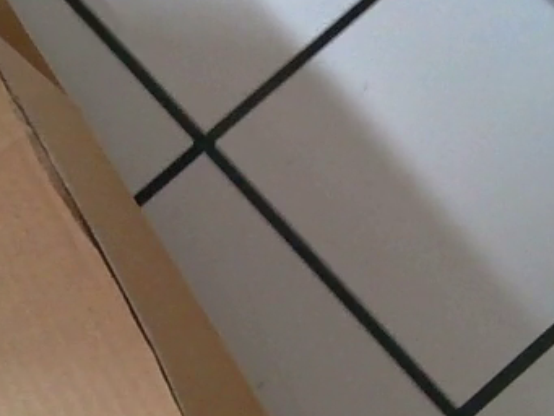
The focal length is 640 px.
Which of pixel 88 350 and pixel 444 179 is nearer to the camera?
pixel 88 350

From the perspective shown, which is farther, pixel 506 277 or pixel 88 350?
pixel 506 277

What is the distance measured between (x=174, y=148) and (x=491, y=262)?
91mm

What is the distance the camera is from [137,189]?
18.0 centimetres

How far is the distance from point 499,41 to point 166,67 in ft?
0.306

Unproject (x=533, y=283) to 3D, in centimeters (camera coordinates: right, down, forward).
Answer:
(6.6, 2.0, 17.3)

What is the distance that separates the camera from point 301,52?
0.188 meters

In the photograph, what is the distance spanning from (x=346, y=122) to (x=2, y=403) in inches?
4.63

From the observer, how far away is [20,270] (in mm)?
157

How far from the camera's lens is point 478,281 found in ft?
0.567

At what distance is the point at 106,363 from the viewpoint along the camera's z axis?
0.152m

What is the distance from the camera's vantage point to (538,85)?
18.5 cm

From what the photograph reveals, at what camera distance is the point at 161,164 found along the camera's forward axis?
0.594 ft

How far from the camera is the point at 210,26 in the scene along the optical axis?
7.49 inches

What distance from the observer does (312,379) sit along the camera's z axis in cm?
16.7

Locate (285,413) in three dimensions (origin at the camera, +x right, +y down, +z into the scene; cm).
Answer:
(0.2, 5.4, 16.5)

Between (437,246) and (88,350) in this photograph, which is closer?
(88,350)

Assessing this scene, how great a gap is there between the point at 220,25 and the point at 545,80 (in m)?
0.091

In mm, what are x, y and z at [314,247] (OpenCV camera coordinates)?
(10, 11, 175)

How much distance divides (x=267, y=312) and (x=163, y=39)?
0.279 ft

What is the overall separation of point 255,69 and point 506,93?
0.225 feet
